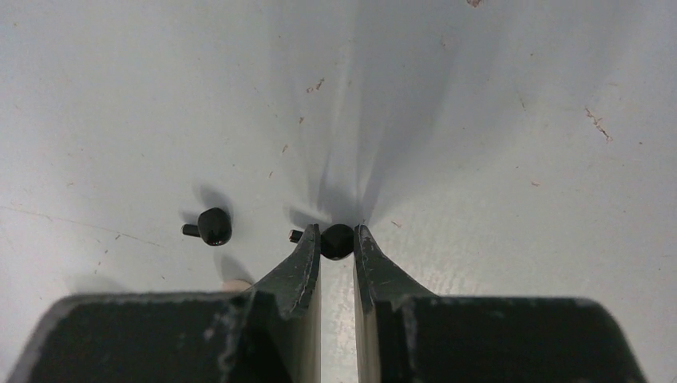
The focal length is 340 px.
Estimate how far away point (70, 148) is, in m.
0.172
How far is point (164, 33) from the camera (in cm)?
13.1
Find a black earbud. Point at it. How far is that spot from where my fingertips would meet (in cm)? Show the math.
Where the fingertips would meet: pixel (340, 232), depth ≈ 14.9 cm
Black earbud: pixel (212, 229), depth ≈ 16.1 cm
Forward = object depth - fingertip depth = 16.1 - 14.9 = 1.2 cm
Right of the fingertips ≈ -6.0 cm
Down from the fingertips ≈ 0.0 cm
Distance = √(forward² + right² + down²) = √(1.2² + (-6.0)² + 0.0²) = 6.1 cm
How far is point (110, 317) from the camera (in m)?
0.033
